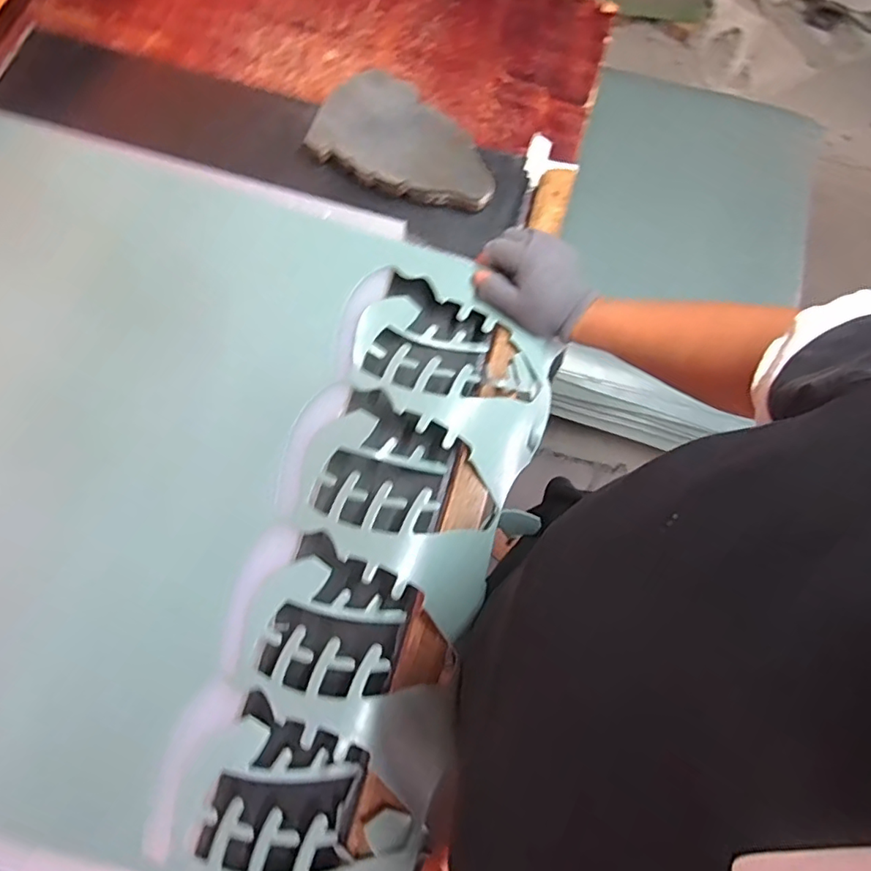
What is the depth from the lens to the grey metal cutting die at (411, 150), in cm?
58.5
